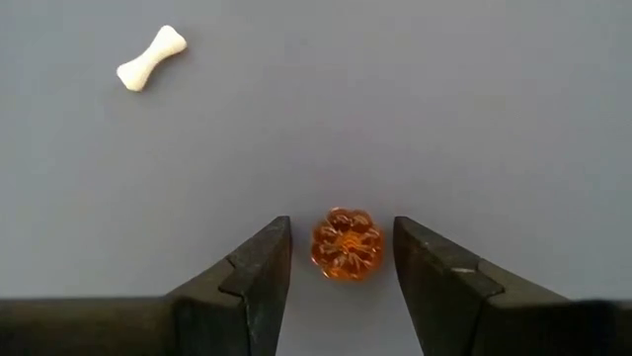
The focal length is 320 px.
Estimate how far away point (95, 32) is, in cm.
11.1
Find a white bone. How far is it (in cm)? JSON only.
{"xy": [168, 44], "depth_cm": 10.7}
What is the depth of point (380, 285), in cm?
10.8
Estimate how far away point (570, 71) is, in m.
0.11
